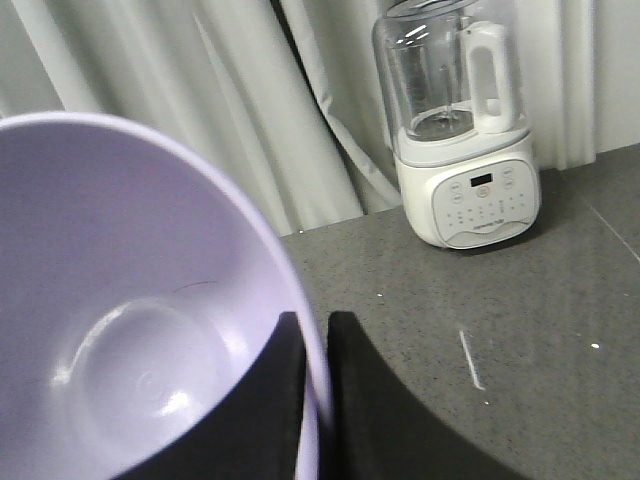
Is distance camera to the lavender bowl located at (130,329) smaller than 40 centimeters? Yes or no?
Answer:
yes
At what distance from the camera does the surface at (318,348) appear? (Unit: cm)
Answer:
10.1 centimeters
The surface at (457,244) closer than 40 centimeters to the lens? Yes or no?
Answer:
no
I'd like the distance from the camera to the surface at (440,253). (Unit: cm)
Answer:
80.6 centimeters
Need depth of the surface at (623,334) from the camera. (Unit: cm)
Answer:
56.8 centimeters
Report the depth value at the surface at (346,96). (Unit: cm)
Answer:
87.0 centimeters
Is the separation between the surface at (271,207) and the camera under 56 centimeters? Yes or no?
Answer:
no
Less than 60 centimeters from the camera: is that where the surface at (361,162) is? Yes or no?
Answer:
no
